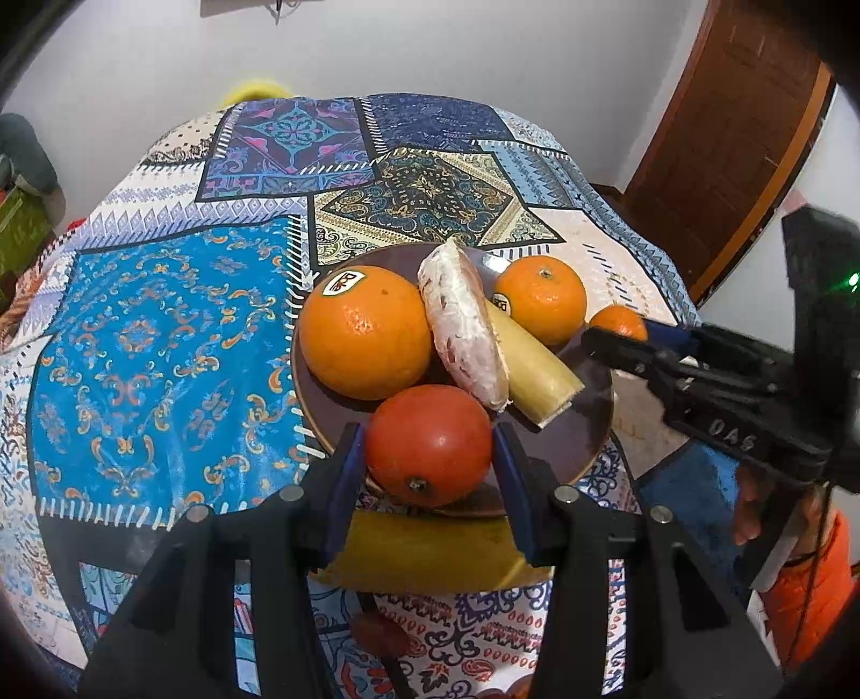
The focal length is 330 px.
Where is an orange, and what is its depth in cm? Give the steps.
Location: (363, 323)
Endpoints: (301, 349), (425, 317)
Span in the image = √((425 - 301)² + (349 - 317)²) = 128 px
True span ≈ 5.7 cm
Depth = focal length × true span / span in the image = 330 × 5.7 / 128 = 14.7 cm
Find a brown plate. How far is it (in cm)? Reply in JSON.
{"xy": [571, 440], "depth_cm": 16.8}
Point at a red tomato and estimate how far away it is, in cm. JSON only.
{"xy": [428, 445], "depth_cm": 10.5}
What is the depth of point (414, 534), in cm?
11.8
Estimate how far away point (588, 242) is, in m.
0.312
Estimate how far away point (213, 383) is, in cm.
15.4
